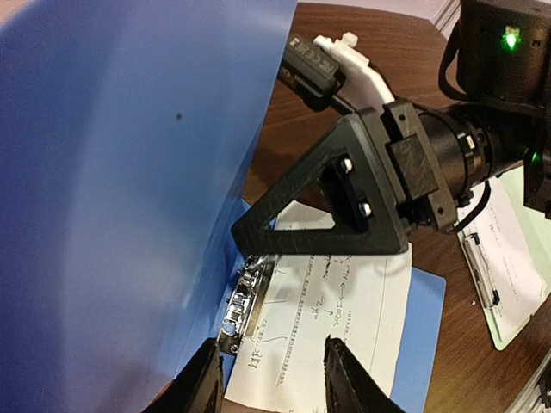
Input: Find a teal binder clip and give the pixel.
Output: I can't spot any teal binder clip.
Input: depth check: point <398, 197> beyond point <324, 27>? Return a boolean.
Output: False
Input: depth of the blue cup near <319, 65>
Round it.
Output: I can't see the blue cup here.
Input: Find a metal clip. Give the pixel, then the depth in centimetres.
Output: <246, 301>, 23 cm
